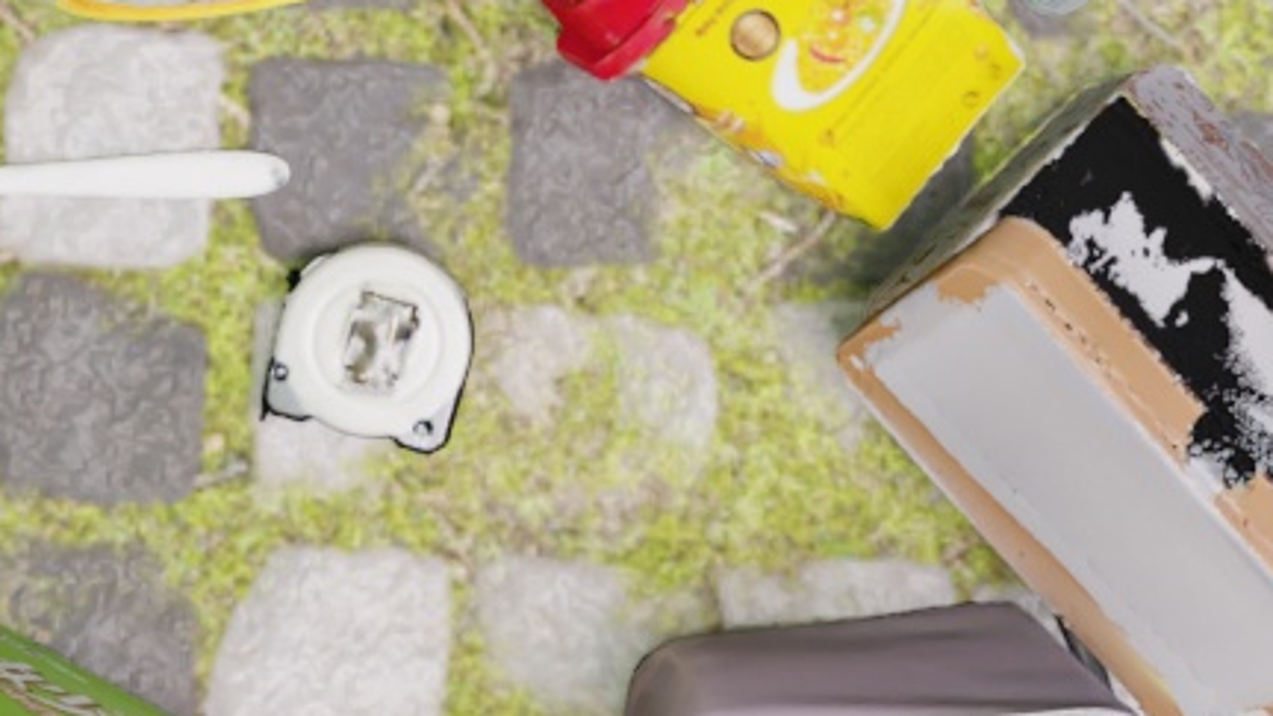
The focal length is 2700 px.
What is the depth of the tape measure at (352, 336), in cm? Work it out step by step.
Endpoints: (276, 320), (471, 366)
Real span ≈ 6.6 cm
Span in the image = √((471 - 276)² + (366 - 320)²) = 200 px
Depth = focal length × real span / span in the image = 2700 × 6.6 / 200 = 89.1 cm
